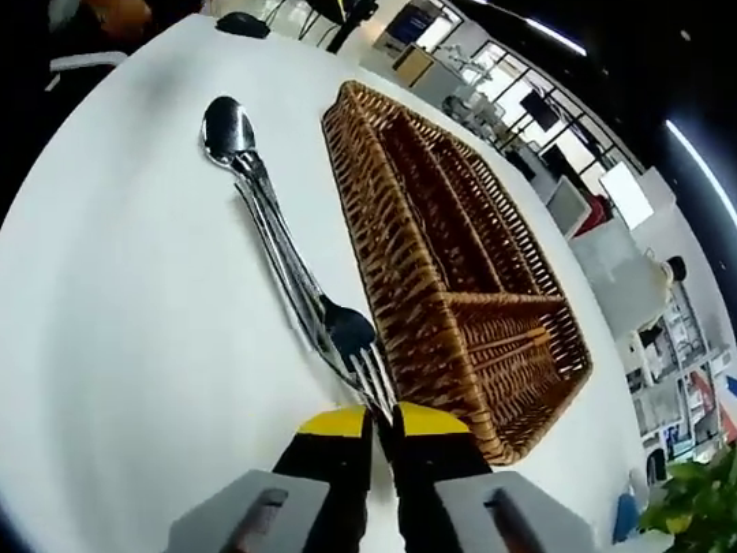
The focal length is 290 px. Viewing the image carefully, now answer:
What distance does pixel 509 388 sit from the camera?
0.21m

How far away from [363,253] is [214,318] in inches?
4.23

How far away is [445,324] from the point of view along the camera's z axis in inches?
5.42

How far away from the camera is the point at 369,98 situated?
0.932 feet

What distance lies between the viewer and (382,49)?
442.7 centimetres

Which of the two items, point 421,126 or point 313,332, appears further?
point 421,126

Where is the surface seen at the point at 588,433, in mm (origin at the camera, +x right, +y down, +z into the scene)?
(328, 237, 289)

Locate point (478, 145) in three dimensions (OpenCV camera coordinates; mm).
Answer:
(303, -366, 704)

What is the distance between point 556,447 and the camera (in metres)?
0.23

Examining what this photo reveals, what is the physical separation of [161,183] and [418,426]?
0.18 metres

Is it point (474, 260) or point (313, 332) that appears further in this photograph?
point (474, 260)

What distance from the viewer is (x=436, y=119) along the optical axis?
0.57 m

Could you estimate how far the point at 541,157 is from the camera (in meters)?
3.61

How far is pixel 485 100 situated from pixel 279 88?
561.0cm

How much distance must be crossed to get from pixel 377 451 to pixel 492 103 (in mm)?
5926

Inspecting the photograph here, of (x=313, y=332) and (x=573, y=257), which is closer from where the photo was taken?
(x=313, y=332)

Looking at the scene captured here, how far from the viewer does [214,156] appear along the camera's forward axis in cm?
16.6

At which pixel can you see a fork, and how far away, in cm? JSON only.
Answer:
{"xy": [367, 361], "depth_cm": 14.8}
